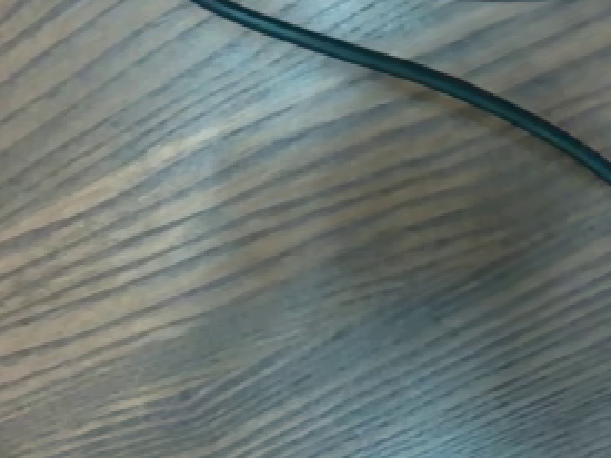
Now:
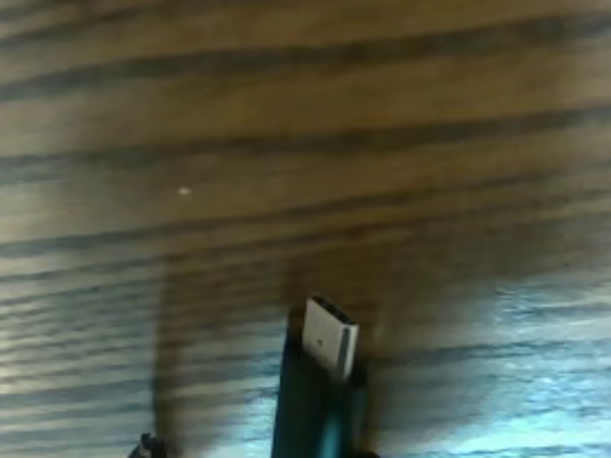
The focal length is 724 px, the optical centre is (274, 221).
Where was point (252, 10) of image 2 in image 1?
out of view
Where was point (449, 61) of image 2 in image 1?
out of view
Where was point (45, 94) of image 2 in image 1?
out of view
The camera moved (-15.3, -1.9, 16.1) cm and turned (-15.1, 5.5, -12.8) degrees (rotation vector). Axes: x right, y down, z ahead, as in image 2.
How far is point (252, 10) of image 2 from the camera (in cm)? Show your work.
In image 1: out of view, so can't triangulate
Estimated depth ≈ 7.6 cm
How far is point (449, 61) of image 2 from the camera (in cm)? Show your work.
In image 1: out of view, so can't triangulate
Estimated depth ≈ 7.5 cm
